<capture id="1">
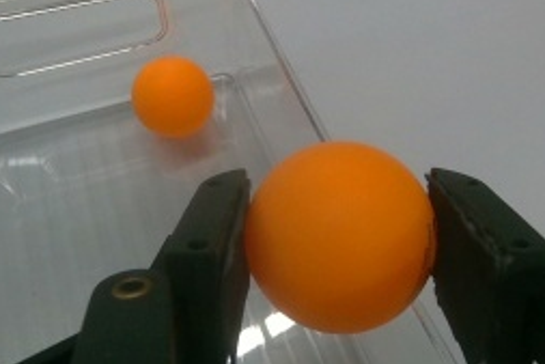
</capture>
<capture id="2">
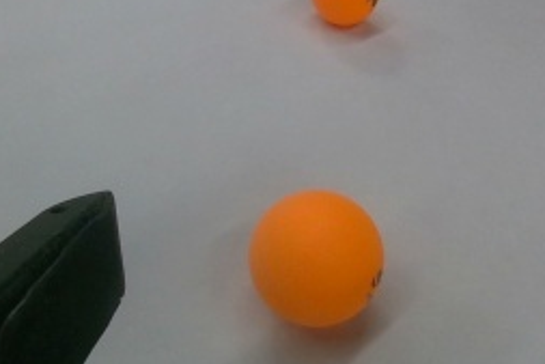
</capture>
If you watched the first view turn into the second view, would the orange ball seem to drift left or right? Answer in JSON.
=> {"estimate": "right"}
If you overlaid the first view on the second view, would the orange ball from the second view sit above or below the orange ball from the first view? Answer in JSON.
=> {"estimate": "below"}
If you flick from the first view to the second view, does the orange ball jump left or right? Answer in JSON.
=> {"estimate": "right"}
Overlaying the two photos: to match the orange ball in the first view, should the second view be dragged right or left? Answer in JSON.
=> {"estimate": "left"}
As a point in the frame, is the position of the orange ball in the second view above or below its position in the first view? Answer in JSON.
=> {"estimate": "below"}
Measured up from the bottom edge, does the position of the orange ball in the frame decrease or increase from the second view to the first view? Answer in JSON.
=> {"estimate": "increase"}
